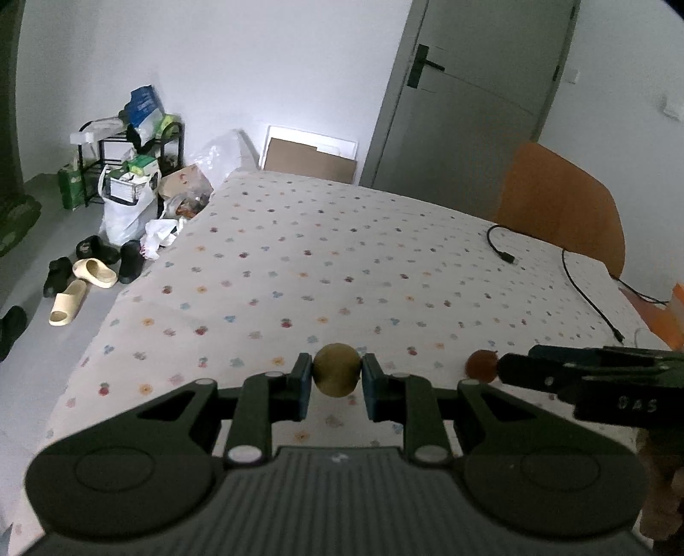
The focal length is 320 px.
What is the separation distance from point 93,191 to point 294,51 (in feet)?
4.647

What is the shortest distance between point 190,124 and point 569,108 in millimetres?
1959

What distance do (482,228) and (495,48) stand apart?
4.589 feet

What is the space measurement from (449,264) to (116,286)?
53.30 inches

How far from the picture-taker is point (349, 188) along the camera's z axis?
416 millimetres

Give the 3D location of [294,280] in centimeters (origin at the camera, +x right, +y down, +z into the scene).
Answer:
(-3.5, -0.5, 24.4)

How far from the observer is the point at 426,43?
3.724 ft

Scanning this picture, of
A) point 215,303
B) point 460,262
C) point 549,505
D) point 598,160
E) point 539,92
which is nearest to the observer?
point 549,505

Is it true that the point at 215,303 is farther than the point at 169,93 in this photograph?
No

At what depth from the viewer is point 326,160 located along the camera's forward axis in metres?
1.466

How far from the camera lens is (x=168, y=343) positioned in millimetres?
170

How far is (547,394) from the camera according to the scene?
0.680 feet

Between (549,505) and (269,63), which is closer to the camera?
(549,505)

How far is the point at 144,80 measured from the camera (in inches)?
46.91

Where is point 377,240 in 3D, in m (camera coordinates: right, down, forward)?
(0.038, -0.048, 0.323)

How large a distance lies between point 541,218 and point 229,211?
66.9cm

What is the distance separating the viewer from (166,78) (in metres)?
1.206

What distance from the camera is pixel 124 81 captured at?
1.165 metres

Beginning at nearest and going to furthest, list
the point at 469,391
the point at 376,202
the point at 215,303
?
the point at 469,391 → the point at 215,303 → the point at 376,202

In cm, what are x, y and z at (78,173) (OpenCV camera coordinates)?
(-148.2, -64.5, 126.3)

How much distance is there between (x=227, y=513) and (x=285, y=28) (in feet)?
5.433

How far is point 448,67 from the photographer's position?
1.199 m

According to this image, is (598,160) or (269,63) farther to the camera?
(269,63)
